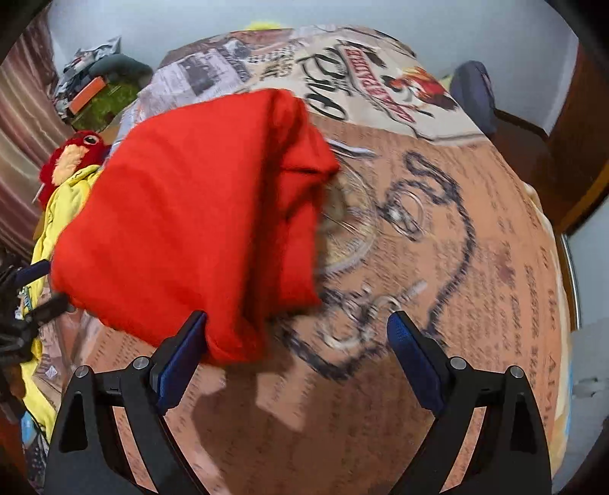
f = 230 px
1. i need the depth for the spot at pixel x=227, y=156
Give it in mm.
143 millimeters
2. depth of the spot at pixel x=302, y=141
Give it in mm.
160 millimeters
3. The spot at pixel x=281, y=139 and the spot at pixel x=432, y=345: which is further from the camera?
The spot at pixel x=281, y=139
